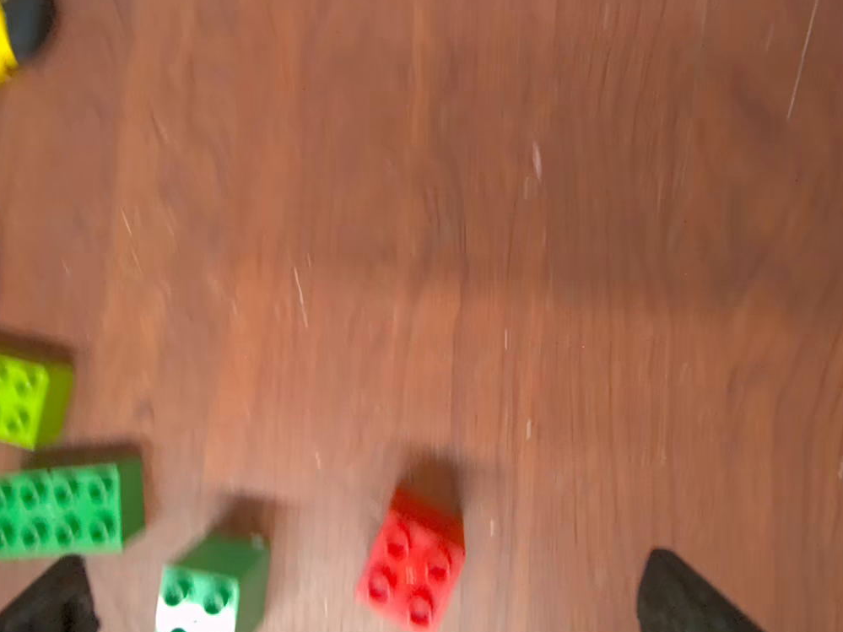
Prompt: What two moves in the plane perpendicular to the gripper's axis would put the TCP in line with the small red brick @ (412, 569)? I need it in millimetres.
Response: right by 15 and down by 104

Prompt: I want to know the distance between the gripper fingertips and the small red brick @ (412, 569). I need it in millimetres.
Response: 132

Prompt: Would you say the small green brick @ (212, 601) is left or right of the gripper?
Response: left

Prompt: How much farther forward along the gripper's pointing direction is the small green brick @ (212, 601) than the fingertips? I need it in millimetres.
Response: 77

